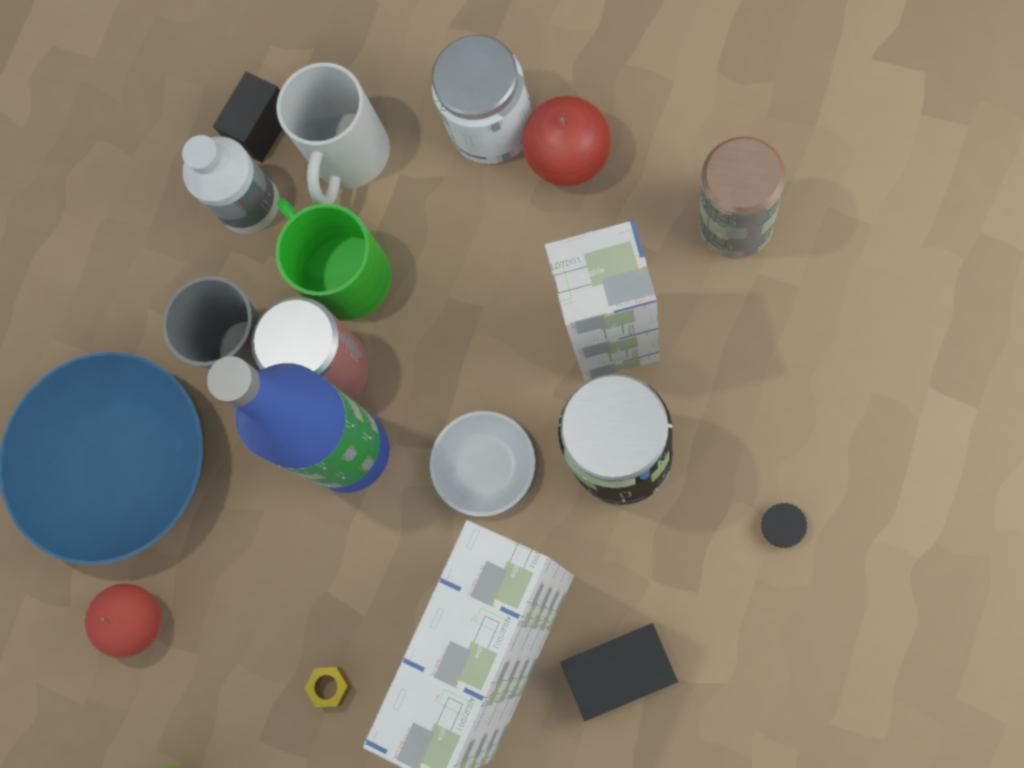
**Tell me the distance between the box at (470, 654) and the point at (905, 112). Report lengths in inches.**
around 24.9 inches

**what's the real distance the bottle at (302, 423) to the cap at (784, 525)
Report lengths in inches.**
around 16.3 inches

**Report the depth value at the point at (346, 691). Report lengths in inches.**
around 40.8 inches

